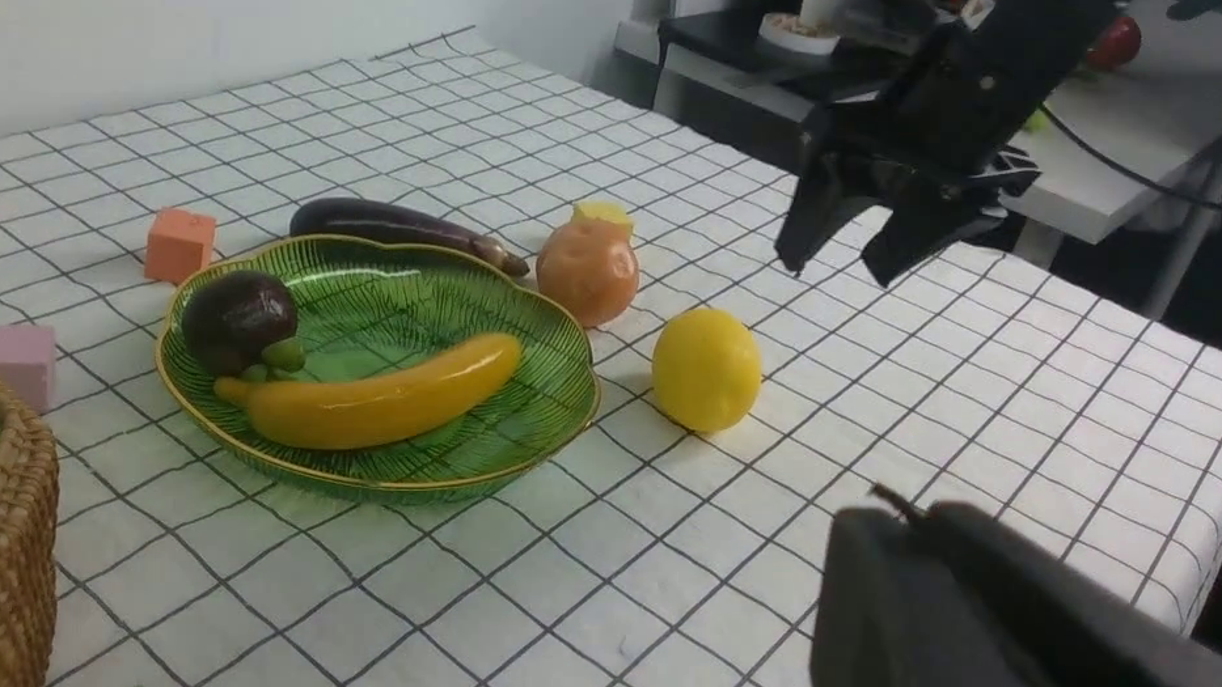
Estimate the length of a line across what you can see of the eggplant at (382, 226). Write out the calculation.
True span ~ 14.9 cm
Opposite edges: (296, 211), (508, 250)
Span in the image = sqrt((508 - 296)**2 + (250 - 211)**2) = 216 px
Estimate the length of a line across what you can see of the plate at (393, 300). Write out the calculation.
True span ~ 24.5 cm
Opposite edges: (157, 346), (597, 395)
Span in the image = sqrt((597 - 157)**2 + (395 - 346)**2) = 443 px
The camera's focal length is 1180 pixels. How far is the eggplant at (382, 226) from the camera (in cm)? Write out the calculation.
Depth = focal length * true span / span in the image = 1180 * 14.9 / 216 = 81.4 cm
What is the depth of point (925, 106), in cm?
55.7
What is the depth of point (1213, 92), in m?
1.592
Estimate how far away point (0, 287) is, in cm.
73.0
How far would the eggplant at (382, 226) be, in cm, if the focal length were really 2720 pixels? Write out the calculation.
Depth = focal length * true span / span in the image = 2720 * 14.9 / 216 = 187.6 cm
